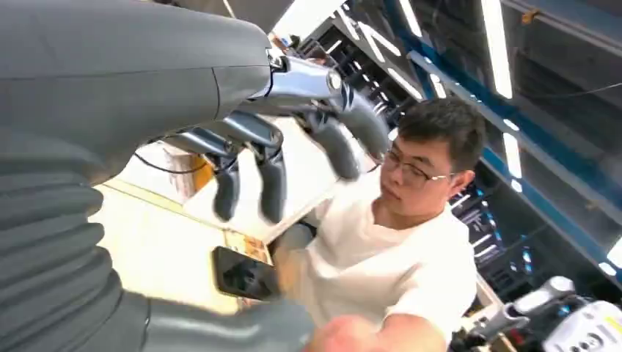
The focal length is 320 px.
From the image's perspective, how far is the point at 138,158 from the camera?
19.97 inches

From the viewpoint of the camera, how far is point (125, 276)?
36.9 centimetres

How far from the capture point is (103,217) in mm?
394
